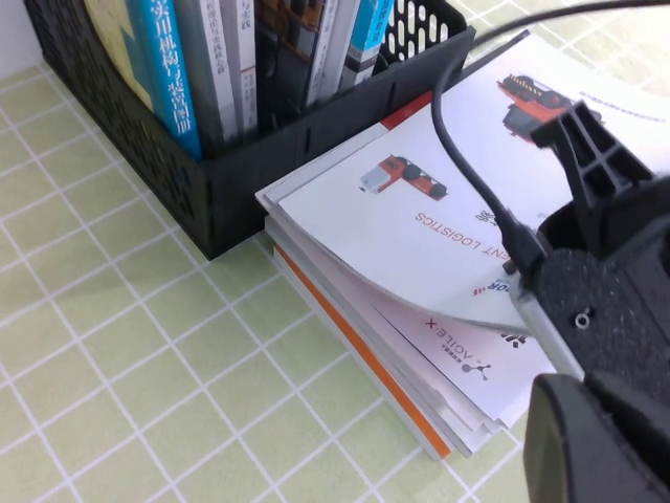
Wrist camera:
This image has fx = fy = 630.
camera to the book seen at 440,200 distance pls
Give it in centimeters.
45.8
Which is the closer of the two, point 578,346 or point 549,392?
point 549,392
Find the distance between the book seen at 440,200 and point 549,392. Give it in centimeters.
36.0
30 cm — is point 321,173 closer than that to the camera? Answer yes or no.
no
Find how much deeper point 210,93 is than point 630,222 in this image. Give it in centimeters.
17.5
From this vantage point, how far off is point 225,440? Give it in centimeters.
42.2
